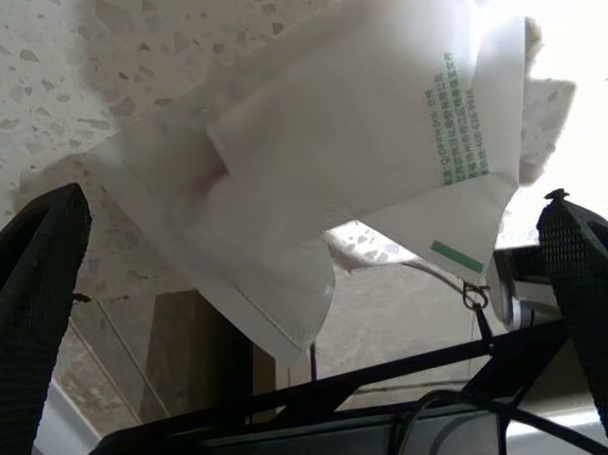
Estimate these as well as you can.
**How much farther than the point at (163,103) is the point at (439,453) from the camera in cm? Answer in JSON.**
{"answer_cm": 16.9}

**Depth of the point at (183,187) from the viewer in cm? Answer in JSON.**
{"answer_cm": 14.4}

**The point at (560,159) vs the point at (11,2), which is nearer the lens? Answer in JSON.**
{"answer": "point at (11,2)"}

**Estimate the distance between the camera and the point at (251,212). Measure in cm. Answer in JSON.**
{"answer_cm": 13.7}

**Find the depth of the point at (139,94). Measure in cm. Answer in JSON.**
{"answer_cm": 13.1}

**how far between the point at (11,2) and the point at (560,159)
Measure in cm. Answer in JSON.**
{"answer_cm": 12.3}

